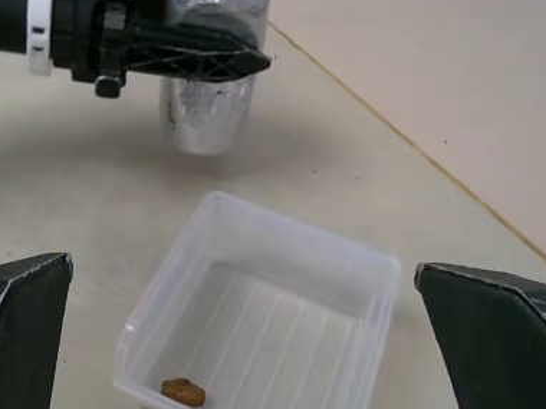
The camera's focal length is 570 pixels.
Quick one: depth of the jar at <211, 116>? Approx. 12.0 inches
Quick one: depth of the box at <255, 333>? Approx. 10.9 inches
Quick one: depth of the point at <449, 304>? Approx. 3.9 inches
Quick one: depth of the point at <355, 260>? Approx. 11.8 inches
Quick one: depth of the point at <91, 224>? Approx. 11.9 inches
Quick one: depth of the point at <362, 322>? Approx. 11.6 inches
